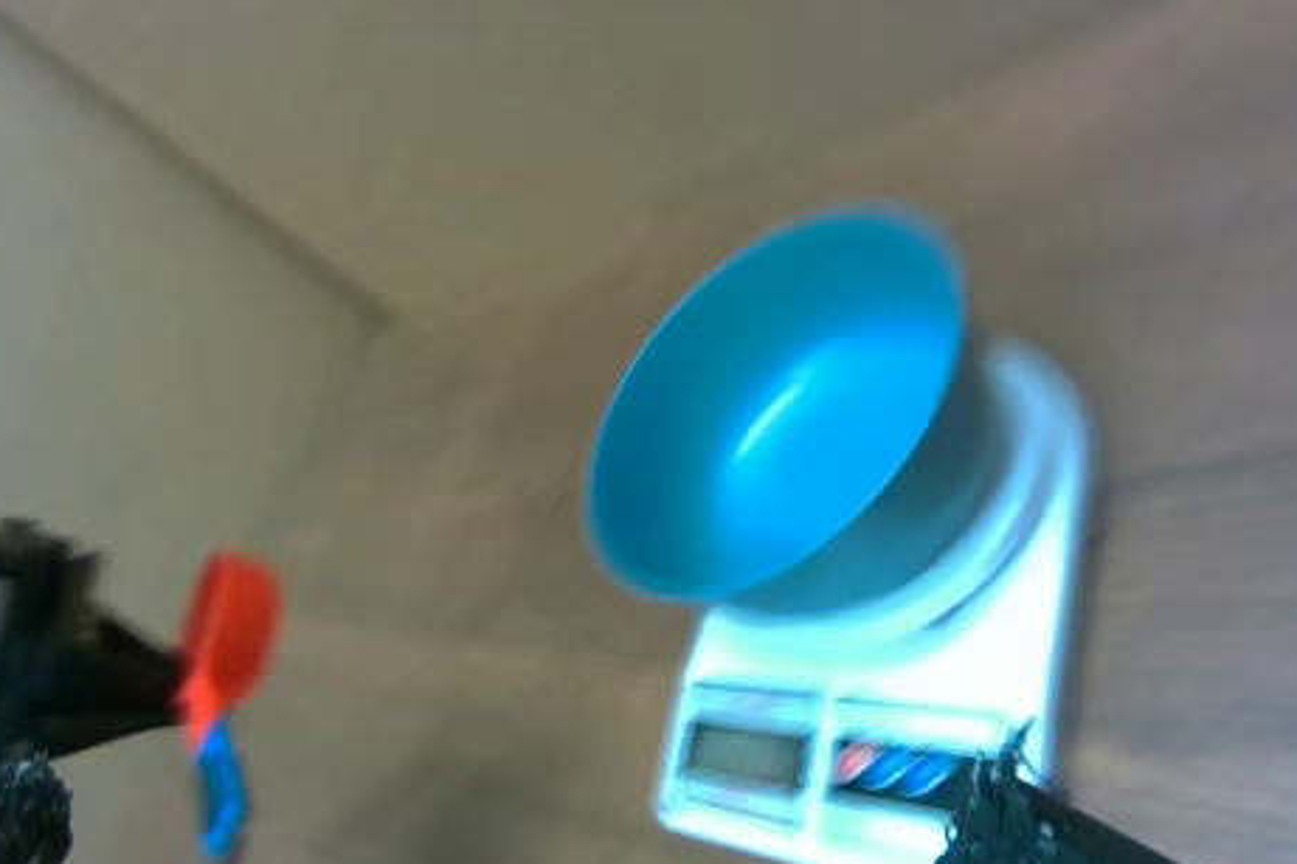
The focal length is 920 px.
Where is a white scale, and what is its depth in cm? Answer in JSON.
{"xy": [845, 707], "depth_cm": 34.0}
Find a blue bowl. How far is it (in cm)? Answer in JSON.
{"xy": [789, 389], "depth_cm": 41.1}
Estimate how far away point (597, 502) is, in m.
0.39
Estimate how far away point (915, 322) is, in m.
0.35
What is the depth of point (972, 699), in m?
0.30
